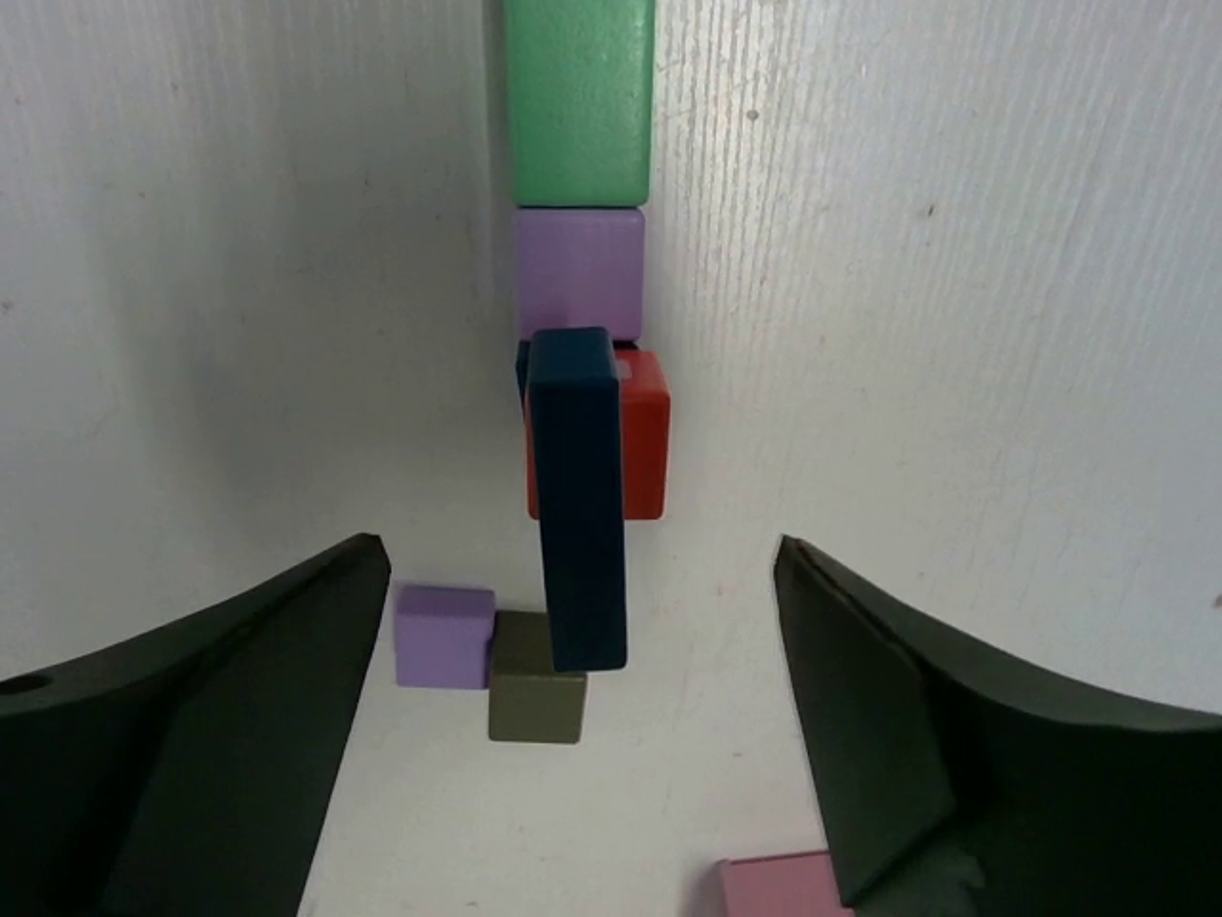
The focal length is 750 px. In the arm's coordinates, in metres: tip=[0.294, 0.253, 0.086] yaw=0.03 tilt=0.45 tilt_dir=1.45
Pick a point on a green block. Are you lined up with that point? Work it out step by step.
Green block: pixel (579, 52)
Where the gripper would land: (579, 552)
Offset right in the picture ≈ 0.002 m
Offset up in the picture ≈ 0.091 m
Picture right, in the arm's axes = (cos(yaw), sin(yaw)) = (cos(0.03), sin(0.03)) = (1.000, 0.030)
Picture up, in the arm's axes = (-sin(yaw), cos(yaw)) = (-0.030, 1.000)
Move = offset right × picture right + offset up × picture up = 0.002 × (1.000, 0.030) + 0.091 × (-0.030, 1.000) = (-0.001, 0.091) m
Goal = tip + move = (0.294, 0.253) + (-0.001, 0.091) = (0.293, 0.344) m
Distance to move = √((-0.001)² + 0.091²) = 0.091 m
Lined up (within 0.02 m)? 0.091 ≥ 0.02, so no
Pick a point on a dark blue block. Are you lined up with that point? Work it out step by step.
Dark blue block: pixel (569, 381)
Where the gripper would land: (579, 552)
Offset right in the picture ≈ -0.002 m
Offset up in the picture ≈ 0.041 m
Picture right, in the arm's axes = (cos(yaw), sin(yaw)) = (cos(0.03), sin(0.03)) = (1.000, 0.030)
Picture up, in the arm's axes = (-sin(yaw), cos(yaw)) = (-0.030, 1.000)
Move = offset right × picture right + offset up × picture up = -0.002 × (1.000, 0.030) + 0.041 × (-0.030, 1.000) = (-0.003, 0.041) m
Goal = tip + move = (0.294, 0.253) + (-0.003, 0.041) = (0.291, 0.294) m
Distance to move = √((-0.003)² + 0.041²) = 0.041 m
Lined up (within 0.02 m)? 0.041 ≥ 0.02, so no
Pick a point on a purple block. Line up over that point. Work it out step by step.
Purple block: pixel (579, 256)
Where the gripper would land: (579, 552)
Offset right in the picture ≈ 0.002 m
Offset up in the picture ≈ 0.051 m
Picture right, in the arm's axes = (cos(yaw), sin(yaw)) = (cos(0.03), sin(0.03)) = (1.000, 0.030)
Picture up, in the arm's axes = (-sin(yaw), cos(yaw)) = (-0.030, 1.000)
Move = offset right × picture right + offset up × picture up = 0.002 × (1.000, 0.030) + 0.051 × (-0.030, 1.000) = (0.000, 0.051) m
Goal = tip + move = (0.294, 0.253) + (0.000, 0.051) = (0.294, 0.304) m
Distance to move = √(0.000² + 0.051²) = 0.051 m
Lined up before the move (within 0.02 m)? 0.051 ≥ 0.02, so no
